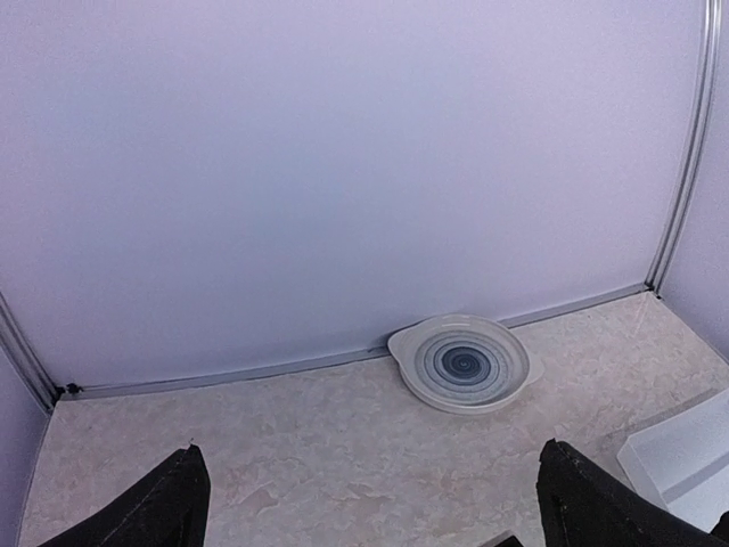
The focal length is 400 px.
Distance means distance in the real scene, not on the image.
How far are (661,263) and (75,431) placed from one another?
3.628ft

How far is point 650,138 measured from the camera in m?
0.544

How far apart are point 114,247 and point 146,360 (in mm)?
190

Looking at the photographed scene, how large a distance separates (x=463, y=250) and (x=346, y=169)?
211 mm

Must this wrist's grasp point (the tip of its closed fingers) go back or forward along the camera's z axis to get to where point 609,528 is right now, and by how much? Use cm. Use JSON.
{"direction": "back", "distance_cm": 3.6}

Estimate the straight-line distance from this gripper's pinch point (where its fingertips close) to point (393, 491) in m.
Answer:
0.358

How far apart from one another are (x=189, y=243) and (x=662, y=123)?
0.769 meters

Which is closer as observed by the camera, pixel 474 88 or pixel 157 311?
pixel 474 88

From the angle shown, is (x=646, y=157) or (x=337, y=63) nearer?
(x=337, y=63)

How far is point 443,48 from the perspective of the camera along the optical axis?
1.347 ft

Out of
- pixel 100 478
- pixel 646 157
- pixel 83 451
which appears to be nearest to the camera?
pixel 100 478

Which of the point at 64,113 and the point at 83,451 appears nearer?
the point at 64,113

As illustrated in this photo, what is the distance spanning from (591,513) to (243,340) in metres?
0.541

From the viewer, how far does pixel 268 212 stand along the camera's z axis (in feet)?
1.541

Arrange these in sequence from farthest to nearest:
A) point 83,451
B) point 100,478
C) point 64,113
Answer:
point 83,451, point 100,478, point 64,113

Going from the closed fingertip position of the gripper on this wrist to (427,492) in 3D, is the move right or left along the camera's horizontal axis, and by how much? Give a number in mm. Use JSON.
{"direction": "right", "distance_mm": 67}

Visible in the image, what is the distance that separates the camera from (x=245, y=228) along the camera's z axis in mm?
473

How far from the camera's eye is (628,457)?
0.378 m

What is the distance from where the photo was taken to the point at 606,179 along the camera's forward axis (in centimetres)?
56.6

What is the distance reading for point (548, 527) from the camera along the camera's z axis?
0.274 ft

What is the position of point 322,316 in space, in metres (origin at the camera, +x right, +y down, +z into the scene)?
(-0.061, 0.059, 0.568)

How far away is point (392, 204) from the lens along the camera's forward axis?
503 millimetres

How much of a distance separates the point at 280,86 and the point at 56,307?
433mm

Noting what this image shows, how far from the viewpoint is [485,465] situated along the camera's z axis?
0.418 meters

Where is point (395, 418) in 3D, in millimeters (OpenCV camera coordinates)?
(38, 181, 483)

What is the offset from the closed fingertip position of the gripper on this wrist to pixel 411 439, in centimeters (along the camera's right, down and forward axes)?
(5.4, 14.8, 36.2)

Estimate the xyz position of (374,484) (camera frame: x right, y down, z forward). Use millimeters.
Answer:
(9, 233, 405)
